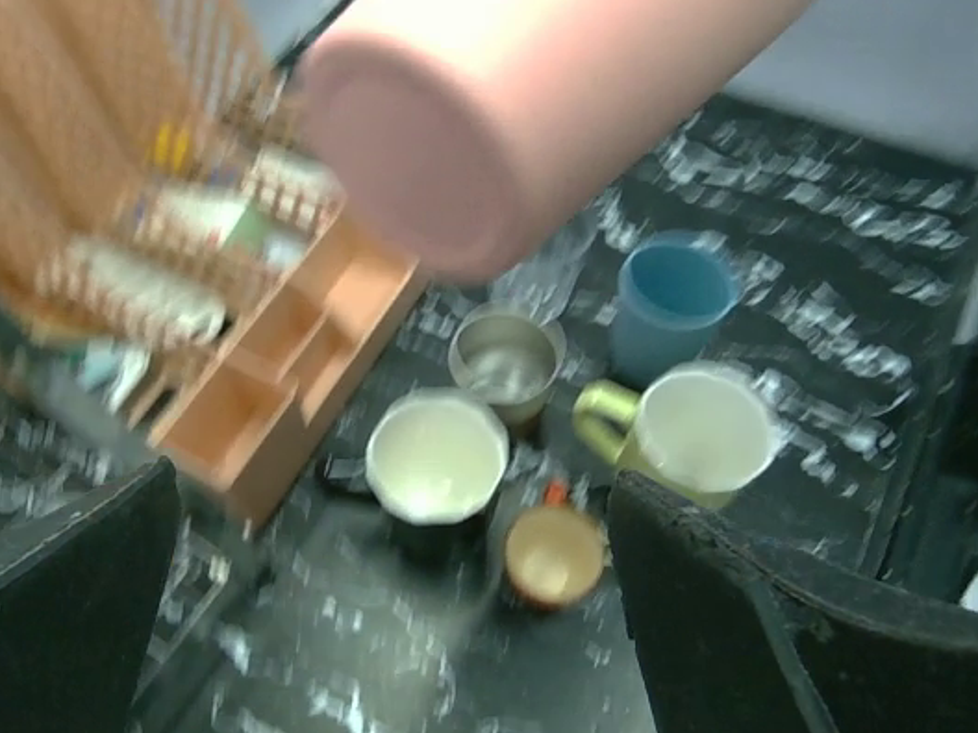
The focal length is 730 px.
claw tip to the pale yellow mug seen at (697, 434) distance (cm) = 38
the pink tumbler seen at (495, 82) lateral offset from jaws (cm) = right: 2
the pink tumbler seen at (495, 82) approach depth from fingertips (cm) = 4
